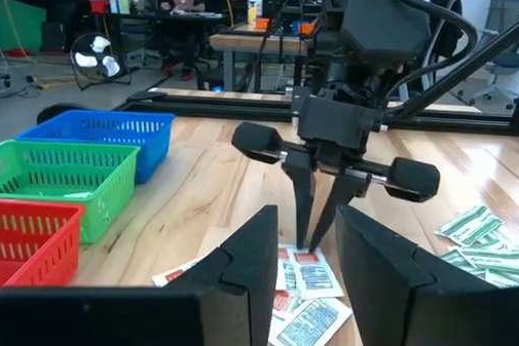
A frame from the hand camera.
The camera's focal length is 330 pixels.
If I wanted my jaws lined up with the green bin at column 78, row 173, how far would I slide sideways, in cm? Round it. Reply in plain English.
Best guess: 24 cm to the left.
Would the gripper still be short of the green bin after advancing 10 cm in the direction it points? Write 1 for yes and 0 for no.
1
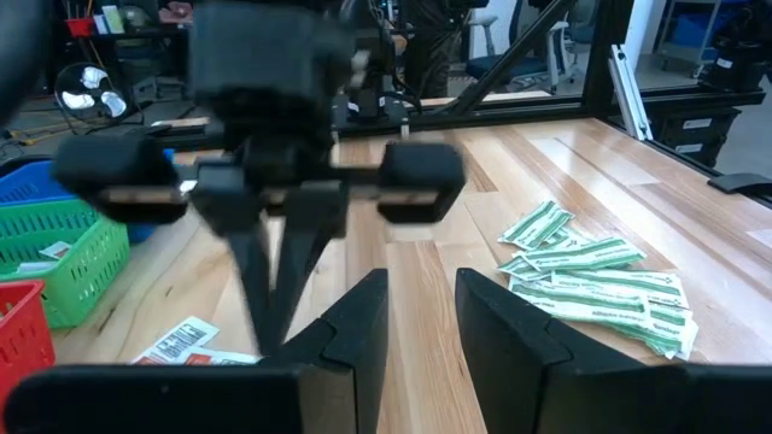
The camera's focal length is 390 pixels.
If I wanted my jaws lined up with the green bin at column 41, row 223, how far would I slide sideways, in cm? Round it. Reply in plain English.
Best guess: 31 cm to the left.
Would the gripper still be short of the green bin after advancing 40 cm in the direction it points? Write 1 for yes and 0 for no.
0
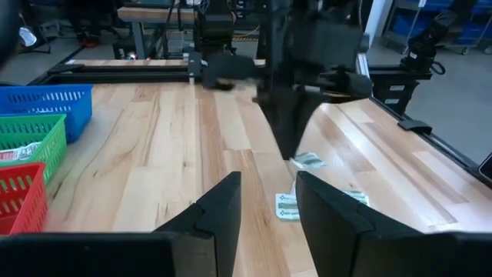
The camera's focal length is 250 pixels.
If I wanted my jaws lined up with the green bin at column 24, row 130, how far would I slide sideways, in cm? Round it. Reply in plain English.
Best guess: 32 cm to the left.
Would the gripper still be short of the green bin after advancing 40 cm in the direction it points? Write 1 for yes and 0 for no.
0
